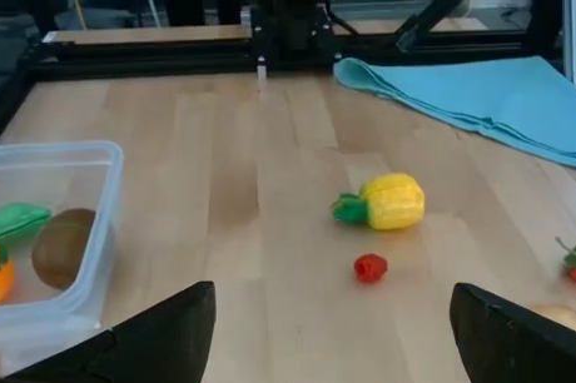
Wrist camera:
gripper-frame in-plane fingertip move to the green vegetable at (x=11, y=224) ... Left by 24.2 cm and down by 5.2 cm
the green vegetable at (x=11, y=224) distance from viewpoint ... 32.4 cm
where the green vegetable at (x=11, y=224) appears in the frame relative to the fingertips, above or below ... Above
